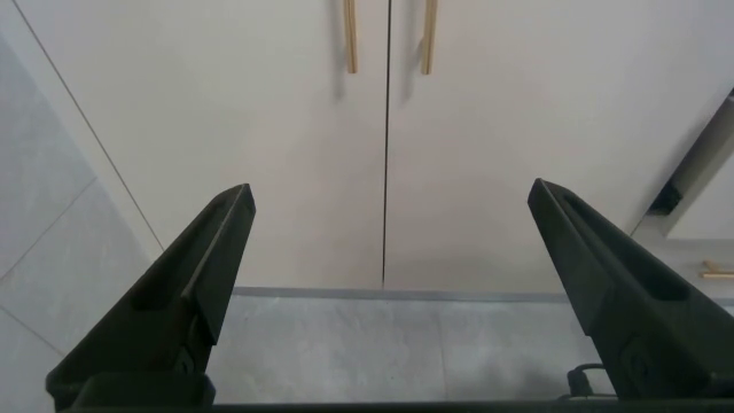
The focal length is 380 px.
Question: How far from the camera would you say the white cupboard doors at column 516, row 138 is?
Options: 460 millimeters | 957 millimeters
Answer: 460 millimeters

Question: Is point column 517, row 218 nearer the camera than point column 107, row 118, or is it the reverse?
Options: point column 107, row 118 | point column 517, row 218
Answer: point column 107, row 118

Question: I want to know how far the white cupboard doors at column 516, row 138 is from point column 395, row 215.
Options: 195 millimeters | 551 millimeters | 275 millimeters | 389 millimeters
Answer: 195 millimeters

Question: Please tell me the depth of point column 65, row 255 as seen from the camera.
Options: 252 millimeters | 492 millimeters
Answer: 492 millimeters

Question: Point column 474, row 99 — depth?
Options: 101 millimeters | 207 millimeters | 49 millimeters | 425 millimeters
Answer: 425 millimeters

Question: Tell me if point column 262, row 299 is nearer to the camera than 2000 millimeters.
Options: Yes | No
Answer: Yes

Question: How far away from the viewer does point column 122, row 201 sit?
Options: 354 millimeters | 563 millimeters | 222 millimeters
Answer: 563 millimeters

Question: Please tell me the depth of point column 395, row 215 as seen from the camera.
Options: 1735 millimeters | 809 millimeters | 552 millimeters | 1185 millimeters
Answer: 552 millimeters

